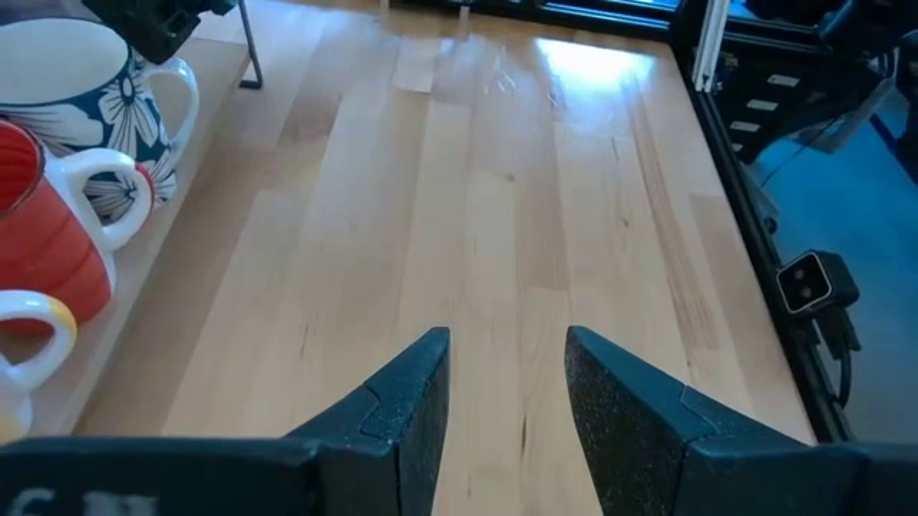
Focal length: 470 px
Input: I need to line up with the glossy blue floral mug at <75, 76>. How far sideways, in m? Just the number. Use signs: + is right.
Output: -0.226
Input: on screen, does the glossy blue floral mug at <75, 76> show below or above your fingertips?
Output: above
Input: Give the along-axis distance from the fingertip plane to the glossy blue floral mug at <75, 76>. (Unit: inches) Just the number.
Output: 7.0
